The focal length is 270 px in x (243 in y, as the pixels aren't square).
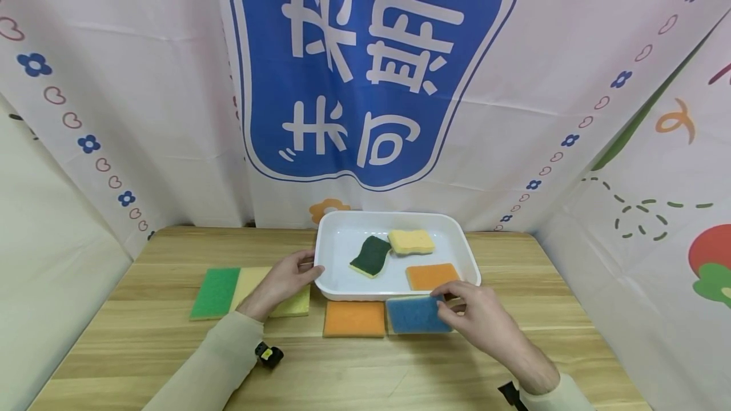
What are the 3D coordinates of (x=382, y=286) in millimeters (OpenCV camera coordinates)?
(18, 196, 605)

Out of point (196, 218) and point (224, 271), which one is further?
point (196, 218)

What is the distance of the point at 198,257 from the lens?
619 mm

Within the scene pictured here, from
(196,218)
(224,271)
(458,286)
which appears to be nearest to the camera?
(458,286)

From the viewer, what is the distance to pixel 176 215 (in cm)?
67.2

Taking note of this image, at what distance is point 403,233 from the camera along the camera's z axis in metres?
0.688

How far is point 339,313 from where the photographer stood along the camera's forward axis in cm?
54.4

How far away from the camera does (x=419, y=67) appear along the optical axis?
441 mm

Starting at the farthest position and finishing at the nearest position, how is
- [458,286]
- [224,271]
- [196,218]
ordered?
[196,218], [224,271], [458,286]

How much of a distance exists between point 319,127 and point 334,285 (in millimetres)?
370

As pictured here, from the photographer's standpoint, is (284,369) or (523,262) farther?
(523,262)

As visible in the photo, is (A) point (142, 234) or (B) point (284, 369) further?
(A) point (142, 234)

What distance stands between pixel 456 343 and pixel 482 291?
0.196m

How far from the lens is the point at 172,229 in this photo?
68.4cm

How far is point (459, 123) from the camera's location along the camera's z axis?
52.8 centimetres

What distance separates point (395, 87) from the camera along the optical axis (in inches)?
18.64

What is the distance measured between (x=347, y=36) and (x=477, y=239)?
0.638 metres

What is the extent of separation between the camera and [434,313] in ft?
1.548

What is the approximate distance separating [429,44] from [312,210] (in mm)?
452

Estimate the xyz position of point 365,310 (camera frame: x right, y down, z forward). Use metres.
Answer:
(-0.018, 0.234, 0.553)

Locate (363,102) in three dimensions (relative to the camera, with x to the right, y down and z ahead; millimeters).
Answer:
(-19, -194, 464)

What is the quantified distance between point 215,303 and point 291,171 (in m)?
0.321

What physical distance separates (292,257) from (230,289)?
0.164 m
